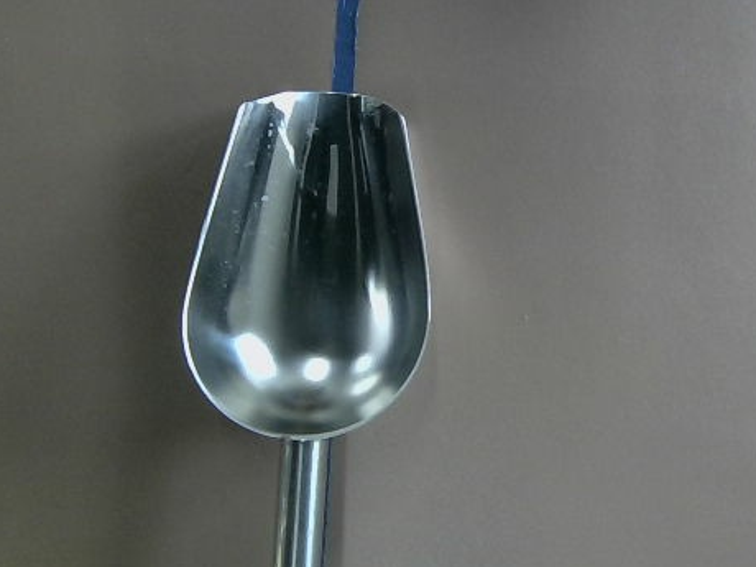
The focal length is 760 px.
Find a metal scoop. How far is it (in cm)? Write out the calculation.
Pixel: (304, 309)
Opposite edges: (182, 328), (404, 383)
Size in the image = sqrt((404 - 182)^2 + (383 - 328)^2) = 229 px
True size ≈ 9.2 cm
Distance = focal length * true size / size in the image = 760 * 9.2 / 229 = 30.5 cm
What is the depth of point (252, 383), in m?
0.31
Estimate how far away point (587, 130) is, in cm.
35.0
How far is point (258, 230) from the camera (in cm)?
32.1
